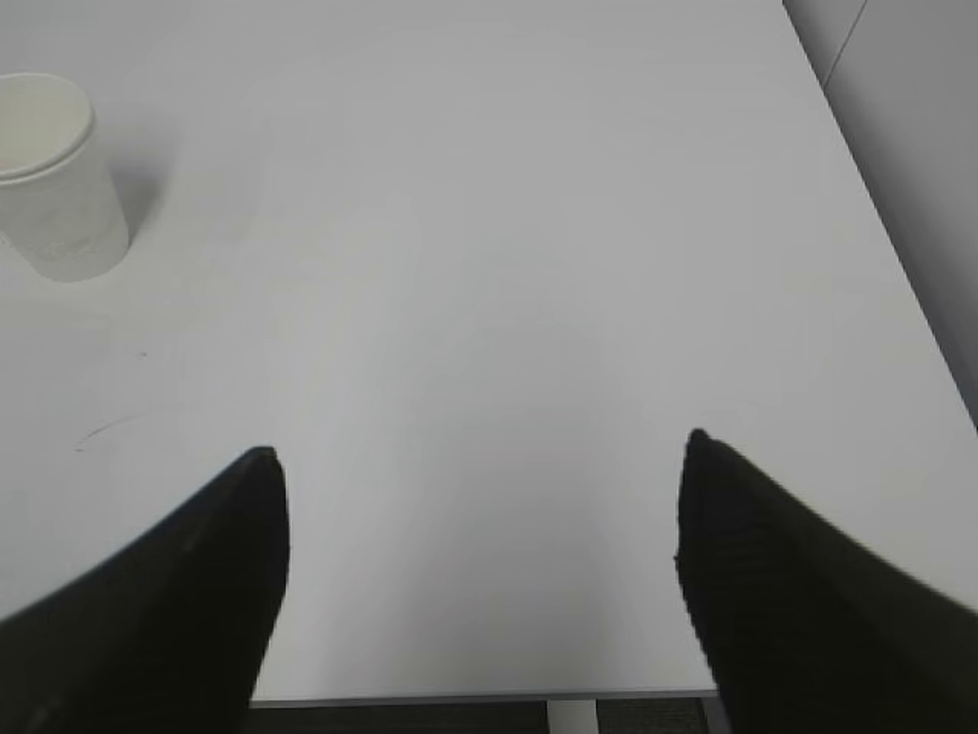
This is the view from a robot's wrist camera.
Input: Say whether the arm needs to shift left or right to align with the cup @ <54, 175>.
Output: left
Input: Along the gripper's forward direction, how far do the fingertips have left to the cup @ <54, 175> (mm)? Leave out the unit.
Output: 259
